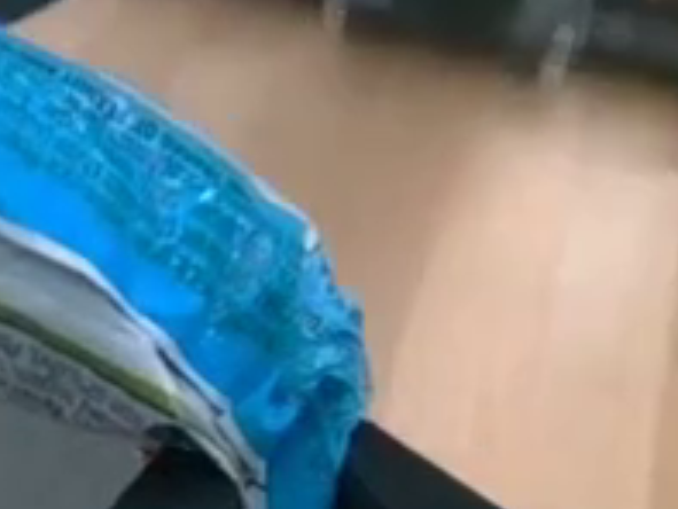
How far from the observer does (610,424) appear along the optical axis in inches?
16.10

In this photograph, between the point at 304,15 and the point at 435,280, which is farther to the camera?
the point at 304,15

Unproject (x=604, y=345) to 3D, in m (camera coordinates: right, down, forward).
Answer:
(0.097, 0.034, 0.435)

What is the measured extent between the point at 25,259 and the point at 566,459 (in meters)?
0.335

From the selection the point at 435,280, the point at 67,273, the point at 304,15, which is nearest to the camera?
the point at 67,273

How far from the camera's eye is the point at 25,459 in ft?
1.183

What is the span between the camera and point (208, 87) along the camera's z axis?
1.693 feet

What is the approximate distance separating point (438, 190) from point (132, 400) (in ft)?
1.322

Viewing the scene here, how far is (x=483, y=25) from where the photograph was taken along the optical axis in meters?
0.546

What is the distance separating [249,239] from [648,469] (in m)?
0.333

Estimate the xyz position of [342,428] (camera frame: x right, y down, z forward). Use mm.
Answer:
(0, 15, 95)

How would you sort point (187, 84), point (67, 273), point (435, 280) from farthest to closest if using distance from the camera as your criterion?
point (187, 84), point (435, 280), point (67, 273)

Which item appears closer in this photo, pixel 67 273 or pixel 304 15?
pixel 67 273

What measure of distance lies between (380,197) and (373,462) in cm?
38.7

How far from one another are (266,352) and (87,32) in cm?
47.4

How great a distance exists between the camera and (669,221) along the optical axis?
0.490 meters

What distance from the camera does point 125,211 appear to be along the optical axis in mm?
88

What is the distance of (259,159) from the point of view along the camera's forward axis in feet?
1.590

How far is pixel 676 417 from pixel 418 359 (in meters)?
0.092

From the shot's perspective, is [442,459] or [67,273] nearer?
[67,273]

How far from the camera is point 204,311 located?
0.089 metres

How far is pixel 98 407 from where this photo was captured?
89 mm

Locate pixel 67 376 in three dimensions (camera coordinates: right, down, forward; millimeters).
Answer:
(-22, 10, 88)
